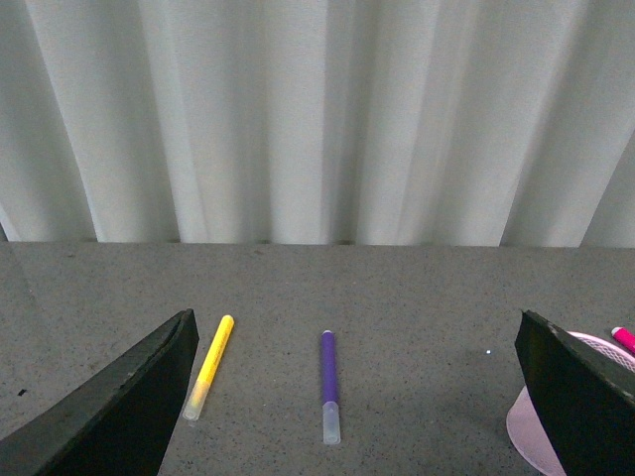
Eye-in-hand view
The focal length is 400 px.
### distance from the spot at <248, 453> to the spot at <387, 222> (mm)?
398 mm

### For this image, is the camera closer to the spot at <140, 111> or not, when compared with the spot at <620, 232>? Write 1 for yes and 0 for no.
1

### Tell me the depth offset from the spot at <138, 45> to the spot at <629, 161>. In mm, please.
111 mm

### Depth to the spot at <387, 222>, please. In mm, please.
631 mm

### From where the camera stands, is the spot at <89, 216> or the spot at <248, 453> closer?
the spot at <248, 453>

